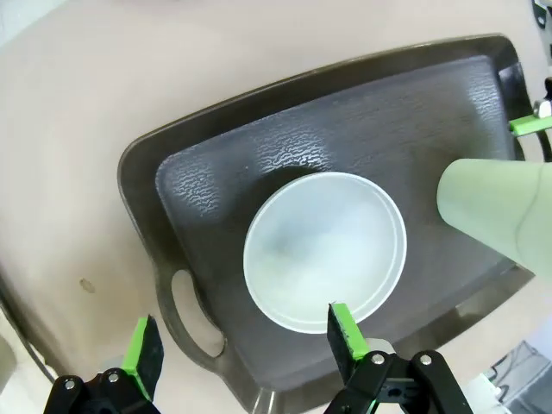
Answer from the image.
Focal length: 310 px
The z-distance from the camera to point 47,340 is 25 cm.
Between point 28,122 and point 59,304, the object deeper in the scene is point 59,304.
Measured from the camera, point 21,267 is 23 cm away.
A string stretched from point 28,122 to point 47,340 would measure 21 cm.
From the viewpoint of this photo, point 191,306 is 26 cm away.
